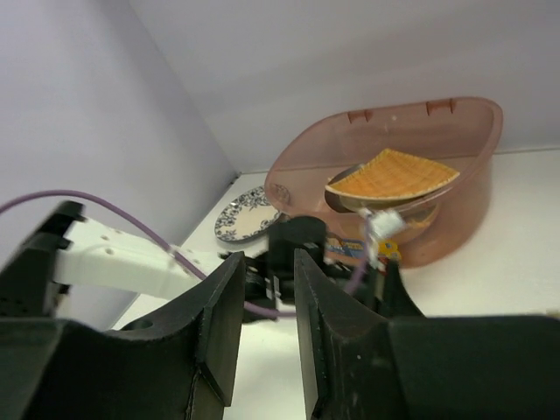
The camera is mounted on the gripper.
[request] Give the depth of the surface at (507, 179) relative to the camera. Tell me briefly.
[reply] 63.3 cm from the camera.
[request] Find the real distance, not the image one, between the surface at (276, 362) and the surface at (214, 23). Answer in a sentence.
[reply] The distance is about 77.6 cm.
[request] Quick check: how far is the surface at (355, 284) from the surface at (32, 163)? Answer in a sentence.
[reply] That's roughly 73.9 cm.
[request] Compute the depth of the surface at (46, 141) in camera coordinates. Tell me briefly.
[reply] 76.4 cm from the camera.
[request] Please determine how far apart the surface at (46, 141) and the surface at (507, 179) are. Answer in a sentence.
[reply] That's roughly 95.6 cm.
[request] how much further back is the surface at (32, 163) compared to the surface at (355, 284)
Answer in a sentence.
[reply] I'd say 33.7 cm.
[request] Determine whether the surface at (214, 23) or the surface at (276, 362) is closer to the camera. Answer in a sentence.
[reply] The surface at (276, 362) sits closer.
